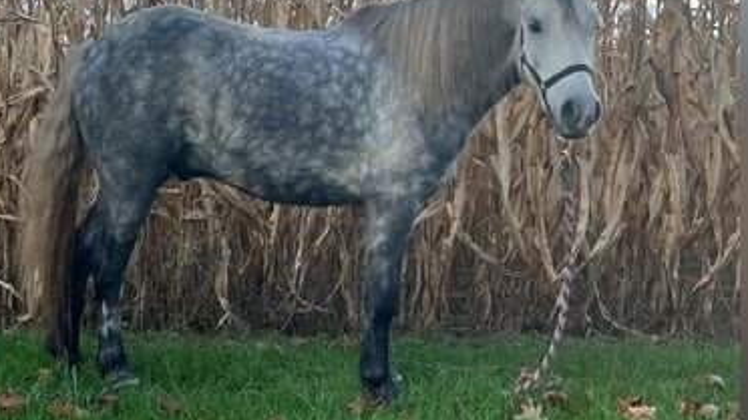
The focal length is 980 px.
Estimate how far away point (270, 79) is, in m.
3.117
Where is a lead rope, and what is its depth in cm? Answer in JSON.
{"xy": [566, 280], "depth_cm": 302.9}
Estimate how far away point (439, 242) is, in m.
3.525
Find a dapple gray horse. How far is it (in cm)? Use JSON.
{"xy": [294, 127], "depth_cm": 311.2}
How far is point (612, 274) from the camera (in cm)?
362.5
